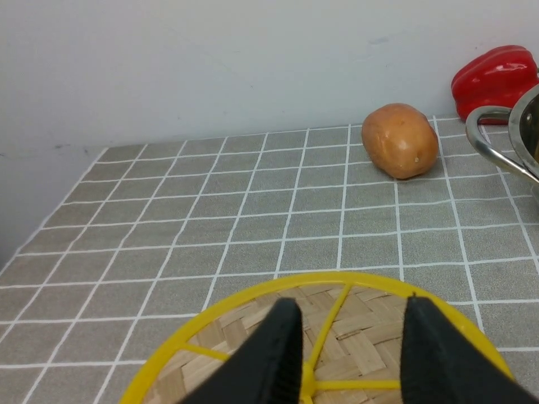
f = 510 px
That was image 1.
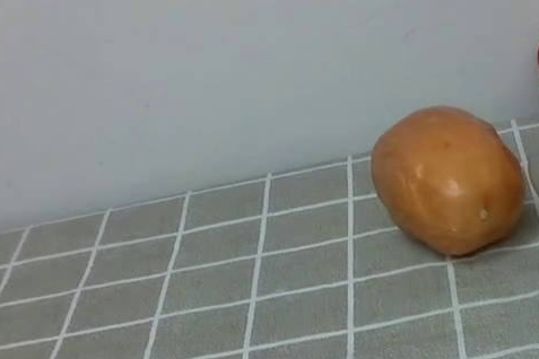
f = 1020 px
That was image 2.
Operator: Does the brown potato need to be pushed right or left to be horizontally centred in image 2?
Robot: Left
